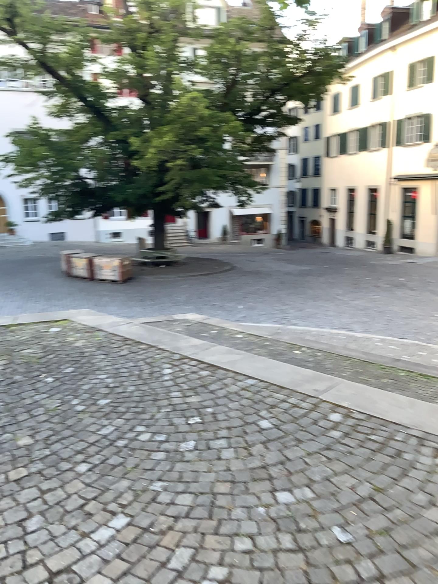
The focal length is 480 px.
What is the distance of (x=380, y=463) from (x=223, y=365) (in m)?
1.44

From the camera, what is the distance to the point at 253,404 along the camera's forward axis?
289 centimetres

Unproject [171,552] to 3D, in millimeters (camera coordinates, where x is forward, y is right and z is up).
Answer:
(1722, -167, -947)

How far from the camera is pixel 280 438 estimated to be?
8.19 ft

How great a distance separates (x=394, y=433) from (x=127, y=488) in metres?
1.37

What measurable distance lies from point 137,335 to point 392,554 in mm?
2929

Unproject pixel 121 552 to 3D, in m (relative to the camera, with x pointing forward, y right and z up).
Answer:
(1.73, -0.35, -0.95)

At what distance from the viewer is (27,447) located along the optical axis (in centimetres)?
250

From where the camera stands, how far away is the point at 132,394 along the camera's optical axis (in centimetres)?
308

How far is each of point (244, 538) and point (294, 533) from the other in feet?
0.61

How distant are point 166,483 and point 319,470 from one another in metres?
0.69

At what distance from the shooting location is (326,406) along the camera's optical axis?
2826 millimetres

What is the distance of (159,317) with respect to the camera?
489cm

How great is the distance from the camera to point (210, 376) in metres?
3.32

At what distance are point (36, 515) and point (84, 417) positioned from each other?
2.77 feet

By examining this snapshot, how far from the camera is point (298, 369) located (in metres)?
3.37

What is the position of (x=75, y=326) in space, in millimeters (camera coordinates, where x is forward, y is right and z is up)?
(4629, -1364, -388)

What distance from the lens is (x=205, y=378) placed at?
3.28 meters
